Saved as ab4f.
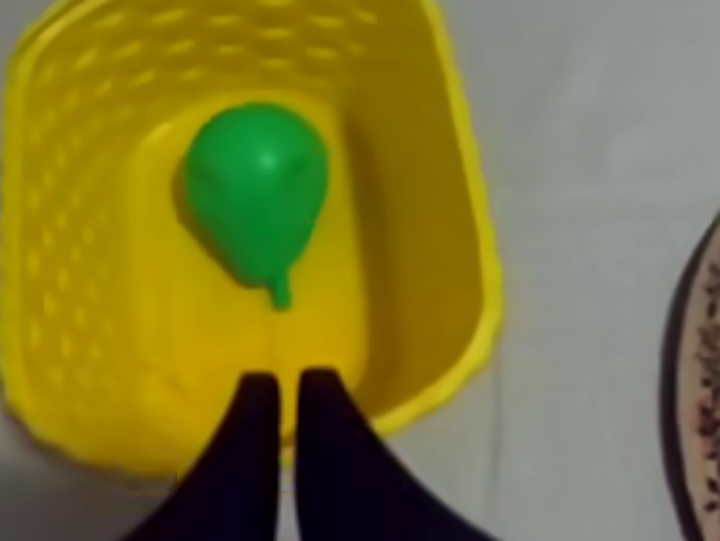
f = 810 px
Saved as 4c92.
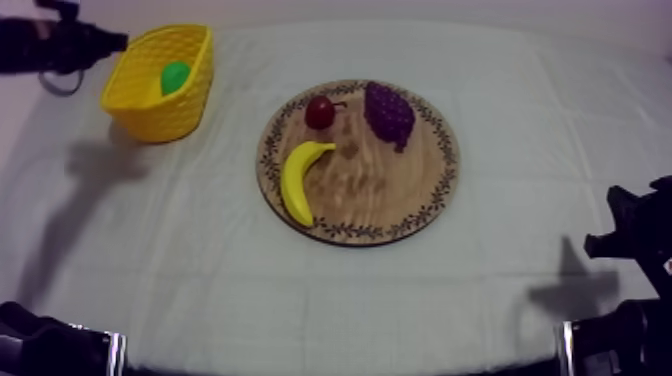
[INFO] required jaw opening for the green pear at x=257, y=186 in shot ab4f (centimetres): 7.0
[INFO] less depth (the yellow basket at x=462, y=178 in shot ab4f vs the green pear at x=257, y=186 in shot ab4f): yellow basket
